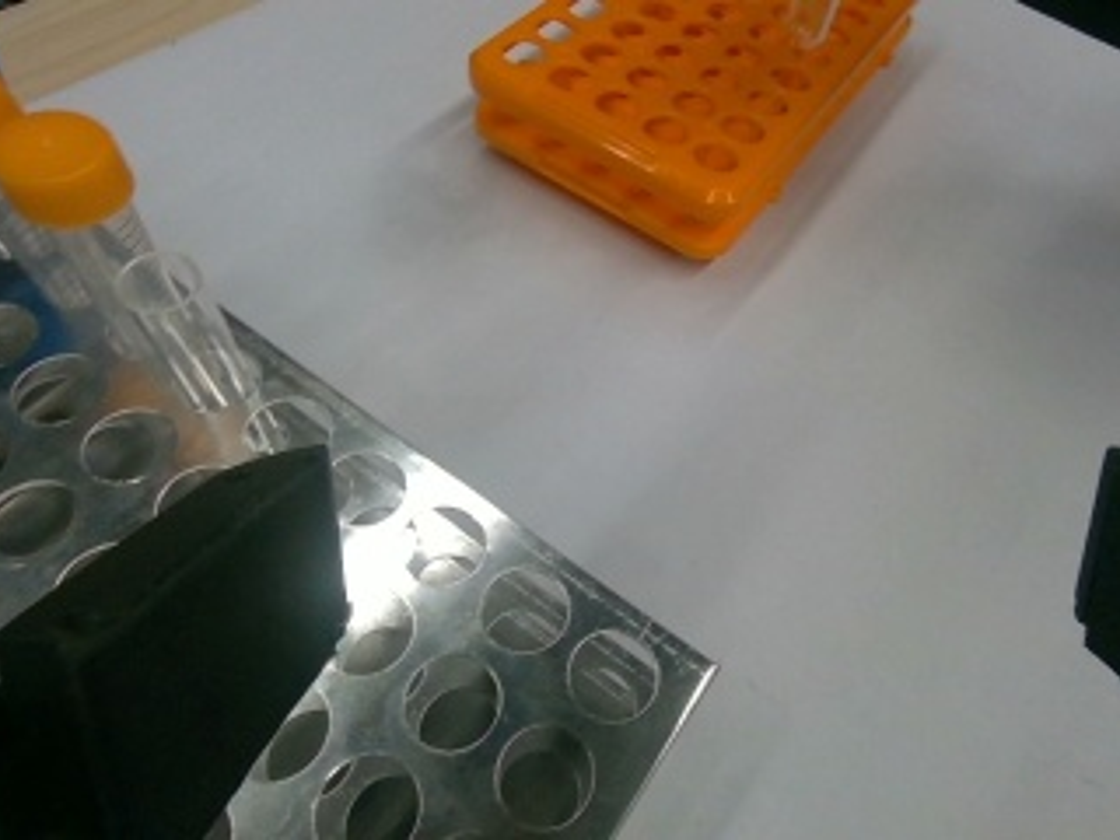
Input: If the orange cap at pixel (54, 159) were slid straight up to the top edge of the photo, would it still be in the left half? Format: JSON
Output: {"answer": "yes"}
Input: Is the horizontal gap from the orange cap at pixel (54, 159) to the right edge bigger than half the image width? Format: JSON
Output: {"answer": "yes"}
